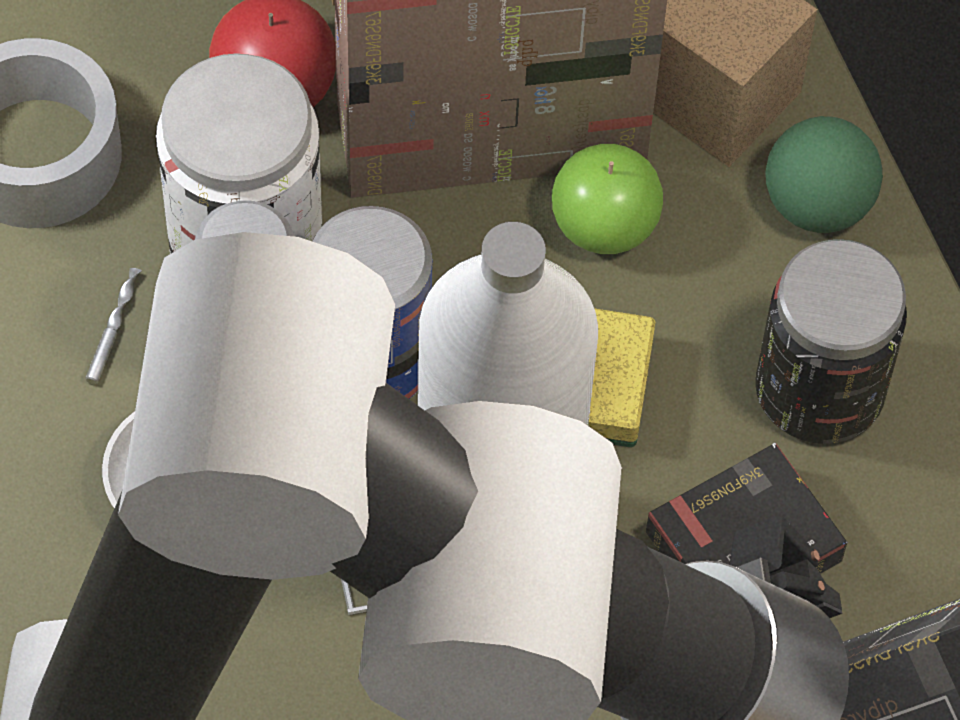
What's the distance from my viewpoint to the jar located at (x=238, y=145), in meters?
roughly 1.83 m
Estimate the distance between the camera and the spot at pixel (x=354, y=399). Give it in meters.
roughly 1.29 m
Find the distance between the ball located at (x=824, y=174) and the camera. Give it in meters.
roughly 1.92 m
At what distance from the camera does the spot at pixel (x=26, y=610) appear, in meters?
roughly 1.86 m
